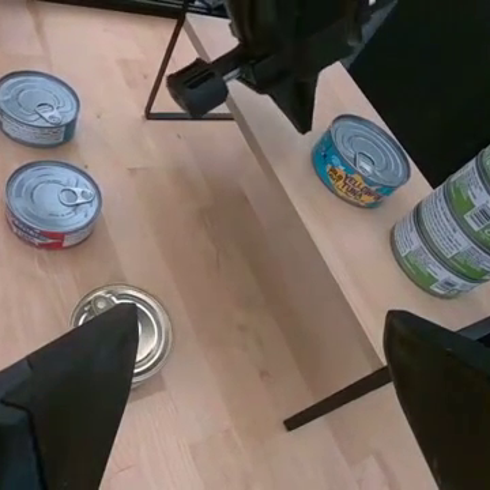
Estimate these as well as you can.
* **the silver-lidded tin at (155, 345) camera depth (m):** 0.362
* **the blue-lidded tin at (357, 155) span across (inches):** 3.0
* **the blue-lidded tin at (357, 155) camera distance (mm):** 378
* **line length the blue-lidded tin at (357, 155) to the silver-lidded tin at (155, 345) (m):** 0.234
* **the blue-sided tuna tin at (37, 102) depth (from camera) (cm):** 46.7
